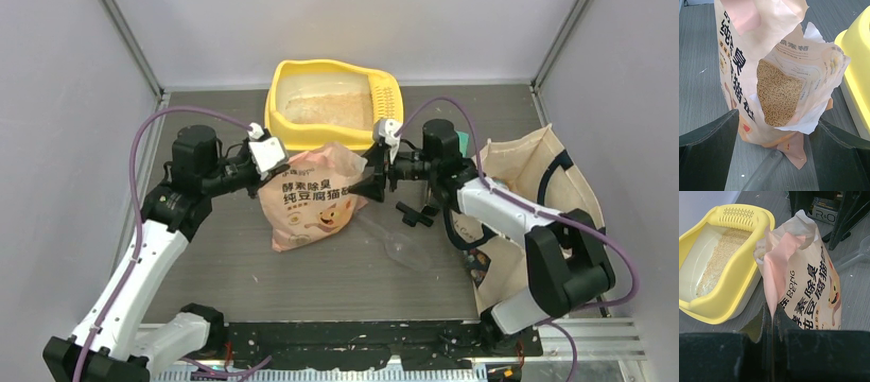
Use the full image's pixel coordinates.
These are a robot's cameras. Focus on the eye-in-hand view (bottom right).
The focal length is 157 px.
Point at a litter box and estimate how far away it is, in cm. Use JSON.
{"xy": [727, 286], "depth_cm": 36.0}
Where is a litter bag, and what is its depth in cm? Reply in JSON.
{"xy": [807, 282], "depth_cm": 20.5}
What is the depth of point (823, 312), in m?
0.25
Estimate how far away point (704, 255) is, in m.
0.56
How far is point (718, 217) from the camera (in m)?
0.50
